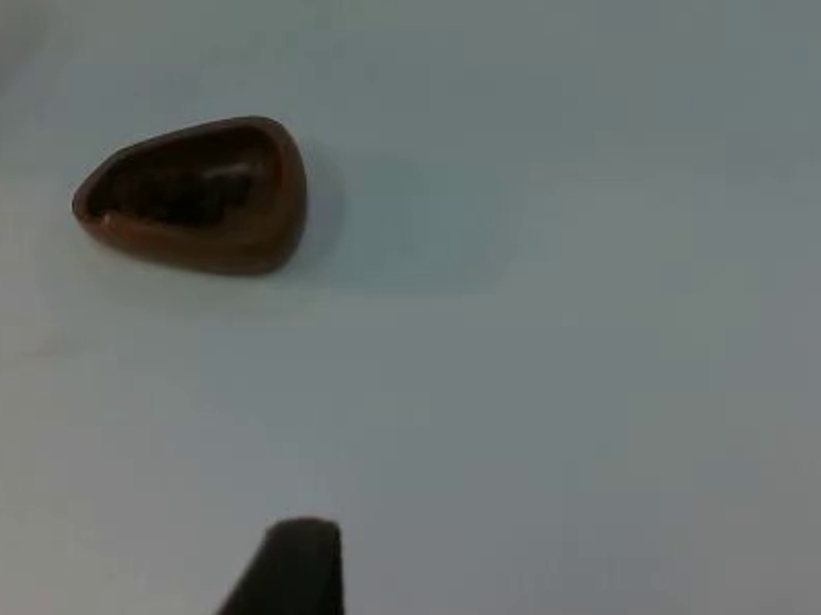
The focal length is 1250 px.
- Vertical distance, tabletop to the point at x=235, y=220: 2.2cm
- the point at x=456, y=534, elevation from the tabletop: 0.0cm
